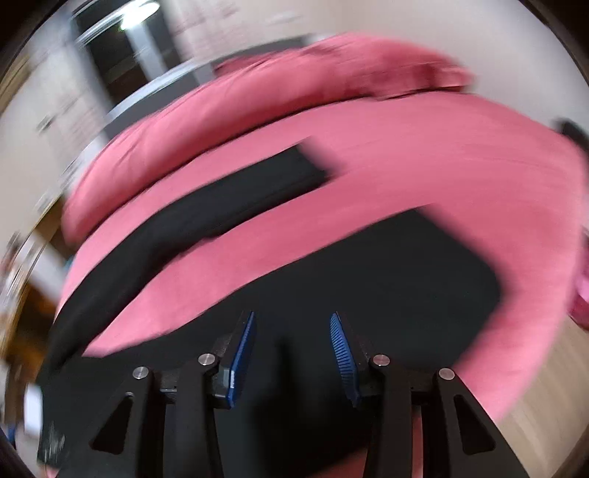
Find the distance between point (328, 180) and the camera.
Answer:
It's about 0.303 m away.
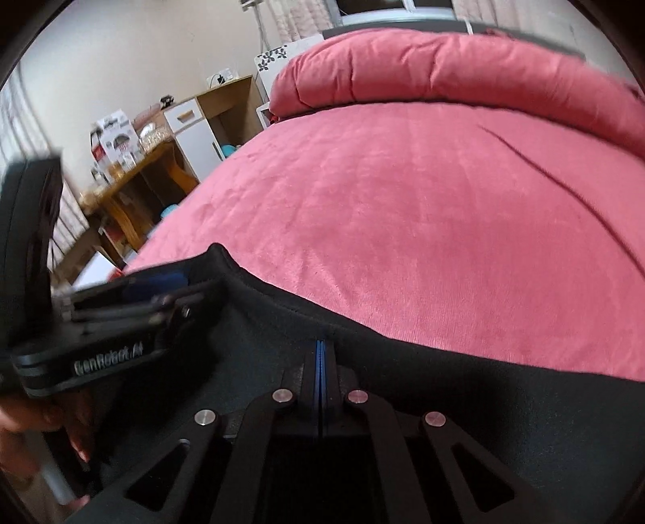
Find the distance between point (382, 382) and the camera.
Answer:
It's about 0.101 m away.
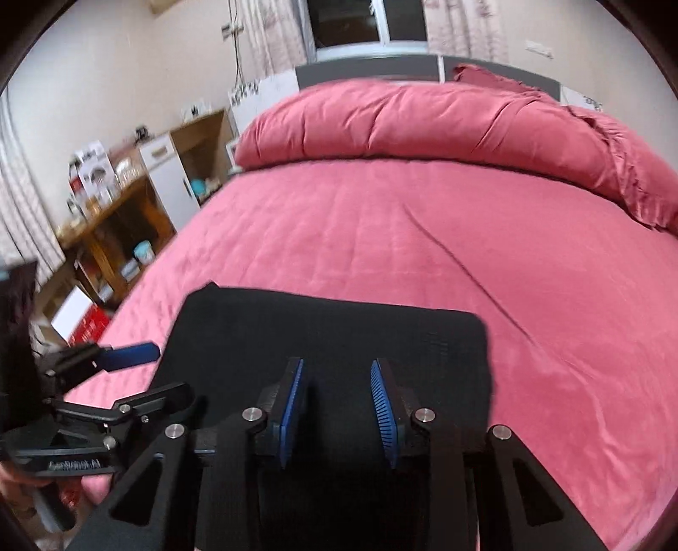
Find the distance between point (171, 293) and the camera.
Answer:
It's about 0.351 m away.
